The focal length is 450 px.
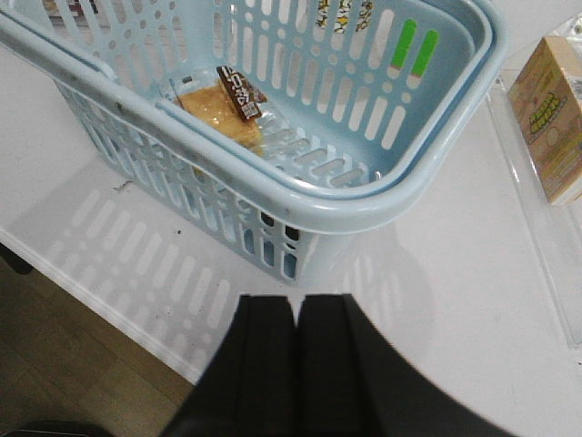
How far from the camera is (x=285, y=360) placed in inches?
3.44

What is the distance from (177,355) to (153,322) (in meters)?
0.034

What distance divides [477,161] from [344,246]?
244 millimetres

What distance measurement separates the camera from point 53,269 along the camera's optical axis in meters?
0.382

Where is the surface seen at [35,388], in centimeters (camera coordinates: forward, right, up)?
(107.0, -60.0, -42.7)

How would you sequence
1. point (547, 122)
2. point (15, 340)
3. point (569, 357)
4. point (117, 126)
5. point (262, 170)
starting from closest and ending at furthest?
1. point (262, 170)
2. point (117, 126)
3. point (569, 357)
4. point (547, 122)
5. point (15, 340)

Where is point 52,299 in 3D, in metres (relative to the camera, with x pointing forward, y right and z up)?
(1.186, -0.619, -0.242)

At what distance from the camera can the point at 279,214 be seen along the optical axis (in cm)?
22.3

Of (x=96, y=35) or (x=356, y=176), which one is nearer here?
(x=96, y=35)

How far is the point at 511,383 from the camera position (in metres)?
0.360

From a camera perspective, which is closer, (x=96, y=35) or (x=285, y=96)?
(x=96, y=35)

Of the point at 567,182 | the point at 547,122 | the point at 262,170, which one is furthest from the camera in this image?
the point at 547,122

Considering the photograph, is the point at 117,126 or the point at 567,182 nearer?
the point at 117,126

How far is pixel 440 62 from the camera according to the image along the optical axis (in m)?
0.347

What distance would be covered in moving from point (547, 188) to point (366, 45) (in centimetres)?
23.6

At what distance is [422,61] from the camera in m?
0.373

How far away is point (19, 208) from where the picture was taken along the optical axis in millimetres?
409

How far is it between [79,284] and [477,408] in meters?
0.334

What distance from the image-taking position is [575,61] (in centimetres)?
44.1

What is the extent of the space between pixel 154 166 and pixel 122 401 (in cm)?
92.3

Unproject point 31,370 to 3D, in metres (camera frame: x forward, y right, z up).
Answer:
(1.090, -0.620, -0.393)

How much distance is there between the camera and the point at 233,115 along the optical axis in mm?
417
